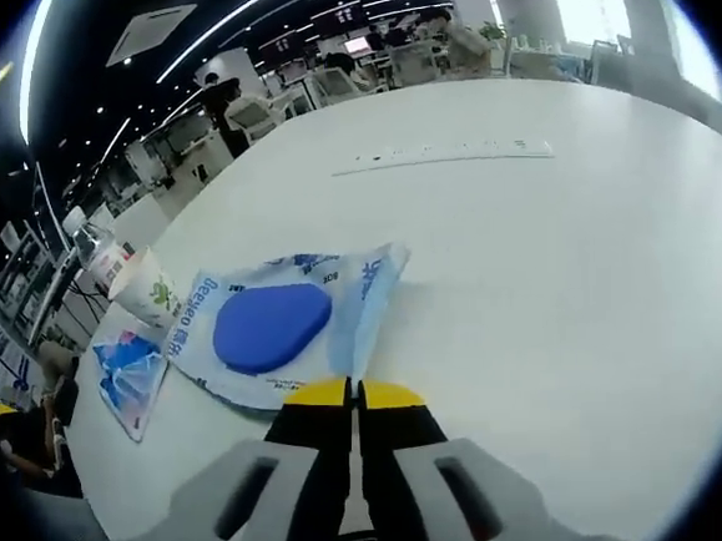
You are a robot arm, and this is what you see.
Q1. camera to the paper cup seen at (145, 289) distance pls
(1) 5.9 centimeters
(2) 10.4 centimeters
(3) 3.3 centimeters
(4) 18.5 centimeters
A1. 4

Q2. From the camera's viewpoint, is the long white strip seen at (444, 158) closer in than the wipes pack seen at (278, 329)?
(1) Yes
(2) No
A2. 2

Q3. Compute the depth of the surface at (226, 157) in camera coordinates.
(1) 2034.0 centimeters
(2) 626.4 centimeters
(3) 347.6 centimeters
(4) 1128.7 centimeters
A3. 3

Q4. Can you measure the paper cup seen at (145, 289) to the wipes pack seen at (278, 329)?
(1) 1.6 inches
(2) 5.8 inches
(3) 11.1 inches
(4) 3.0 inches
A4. 2

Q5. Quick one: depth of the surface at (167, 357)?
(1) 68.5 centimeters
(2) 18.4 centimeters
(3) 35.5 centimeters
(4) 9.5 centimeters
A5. 2

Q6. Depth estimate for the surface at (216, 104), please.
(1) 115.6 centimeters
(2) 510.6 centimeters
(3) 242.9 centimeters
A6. 3

